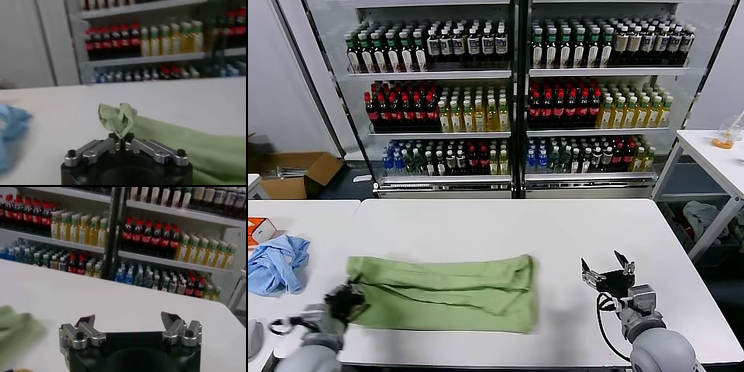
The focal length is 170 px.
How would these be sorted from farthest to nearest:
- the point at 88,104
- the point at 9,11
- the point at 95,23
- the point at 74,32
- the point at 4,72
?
the point at 4,72 > the point at 9,11 > the point at 95,23 > the point at 74,32 > the point at 88,104

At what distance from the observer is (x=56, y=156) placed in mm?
302

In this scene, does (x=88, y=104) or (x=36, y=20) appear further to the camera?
(x=36, y=20)

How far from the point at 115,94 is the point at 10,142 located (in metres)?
0.31

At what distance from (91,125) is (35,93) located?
335 mm

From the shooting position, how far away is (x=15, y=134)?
361 millimetres

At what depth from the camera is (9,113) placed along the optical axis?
0.36 meters

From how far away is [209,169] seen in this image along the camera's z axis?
0.816 ft

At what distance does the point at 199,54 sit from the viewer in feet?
3.93

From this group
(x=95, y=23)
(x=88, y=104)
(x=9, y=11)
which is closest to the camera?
(x=88, y=104)

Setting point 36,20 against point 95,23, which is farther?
point 36,20

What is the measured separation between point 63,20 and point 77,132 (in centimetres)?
175.5

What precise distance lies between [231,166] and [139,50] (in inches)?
43.86

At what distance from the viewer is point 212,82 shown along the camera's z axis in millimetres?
539

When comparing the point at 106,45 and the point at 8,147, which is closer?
the point at 8,147

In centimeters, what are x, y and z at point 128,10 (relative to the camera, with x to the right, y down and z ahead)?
(3.6, -56.1, 115.1)

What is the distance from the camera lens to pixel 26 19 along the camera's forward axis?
1824 mm

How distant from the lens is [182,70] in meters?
1.38

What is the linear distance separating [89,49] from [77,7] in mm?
313

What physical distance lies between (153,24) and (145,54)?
0.37 metres

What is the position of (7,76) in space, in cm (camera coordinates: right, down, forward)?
(-158.2, -22.4, 214.4)

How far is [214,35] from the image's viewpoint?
1081mm

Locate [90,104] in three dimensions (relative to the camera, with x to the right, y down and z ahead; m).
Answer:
(-0.098, 0.036, 0.481)
